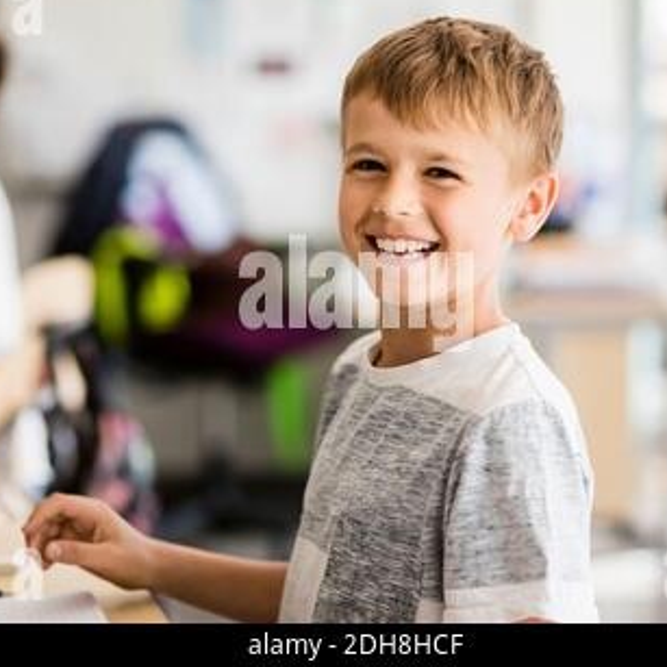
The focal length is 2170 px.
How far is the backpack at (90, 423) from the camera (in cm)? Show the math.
Edges: (48, 328), (152, 531)
Actual size ≈ 29.8 cm
Apparent size = √((152 − 48)² + (531 − 328)²) = 228 px
Depth = focal length × actual size ÷ apparent size = 2170 × 29.8 ÷ 228 = 283.6 cm
